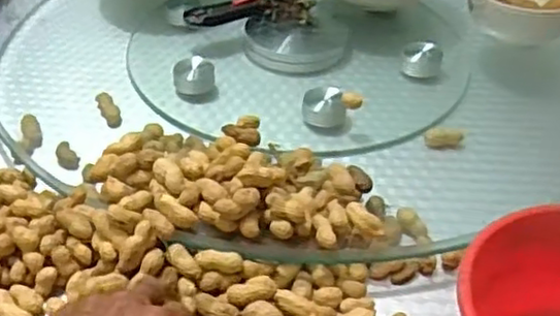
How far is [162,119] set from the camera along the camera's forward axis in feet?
2.205

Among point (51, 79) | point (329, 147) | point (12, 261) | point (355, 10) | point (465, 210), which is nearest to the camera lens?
point (12, 261)

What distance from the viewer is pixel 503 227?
1.501 feet

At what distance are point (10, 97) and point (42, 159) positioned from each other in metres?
0.103

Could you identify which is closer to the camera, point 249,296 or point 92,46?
point 249,296

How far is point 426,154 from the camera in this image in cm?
65.0

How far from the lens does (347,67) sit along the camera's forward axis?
0.760m

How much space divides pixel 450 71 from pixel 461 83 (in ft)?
0.080

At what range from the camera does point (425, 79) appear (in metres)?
0.750

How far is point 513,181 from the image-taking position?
0.624 m

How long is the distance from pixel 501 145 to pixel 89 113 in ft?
1.323

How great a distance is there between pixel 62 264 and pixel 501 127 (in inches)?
17.07

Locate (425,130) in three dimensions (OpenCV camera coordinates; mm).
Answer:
(137, -26, 665)

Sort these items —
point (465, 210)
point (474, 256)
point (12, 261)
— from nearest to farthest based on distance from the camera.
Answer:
point (474, 256), point (12, 261), point (465, 210)

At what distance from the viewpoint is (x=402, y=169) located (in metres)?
0.637

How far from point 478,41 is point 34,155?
50.1 centimetres

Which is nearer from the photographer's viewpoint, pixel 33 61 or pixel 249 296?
pixel 249 296

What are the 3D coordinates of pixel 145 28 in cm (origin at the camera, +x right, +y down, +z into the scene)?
(-15.9, -15.3, 80.2)

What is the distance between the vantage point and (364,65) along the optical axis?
0.767 metres

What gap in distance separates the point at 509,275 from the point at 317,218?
0.460 feet

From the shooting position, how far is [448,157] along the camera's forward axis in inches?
25.45

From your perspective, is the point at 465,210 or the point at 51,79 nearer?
the point at 465,210

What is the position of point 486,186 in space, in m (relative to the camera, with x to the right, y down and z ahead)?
(0.180, 0.025, 0.618)
